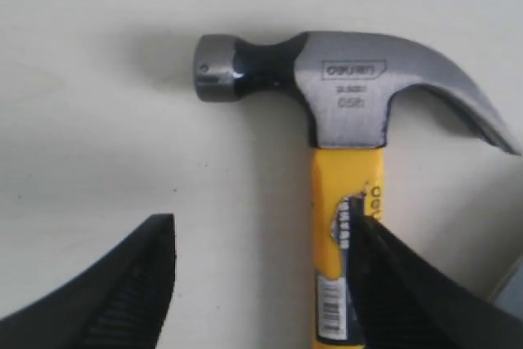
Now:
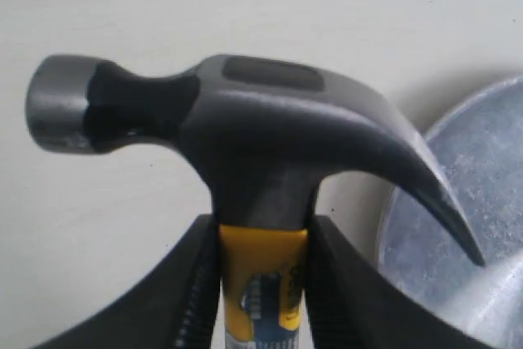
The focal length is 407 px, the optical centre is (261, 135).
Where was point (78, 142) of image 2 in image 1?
moved
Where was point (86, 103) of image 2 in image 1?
moved
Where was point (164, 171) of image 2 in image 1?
[200, 197]
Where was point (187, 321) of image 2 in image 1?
on the gripper
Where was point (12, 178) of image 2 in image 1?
[12, 176]
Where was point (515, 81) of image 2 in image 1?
out of view
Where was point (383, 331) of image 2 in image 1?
on the gripper
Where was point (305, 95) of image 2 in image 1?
moved
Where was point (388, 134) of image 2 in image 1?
moved
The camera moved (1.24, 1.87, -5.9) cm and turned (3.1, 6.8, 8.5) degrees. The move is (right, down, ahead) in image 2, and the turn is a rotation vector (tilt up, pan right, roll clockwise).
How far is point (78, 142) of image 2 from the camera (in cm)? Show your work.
In image 1: it moved, so can't triangulate
Depth by eye ≈ 8.2 cm
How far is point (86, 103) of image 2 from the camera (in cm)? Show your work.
In image 1: it moved, so can't triangulate
Depth by eye ≈ 8.1 cm
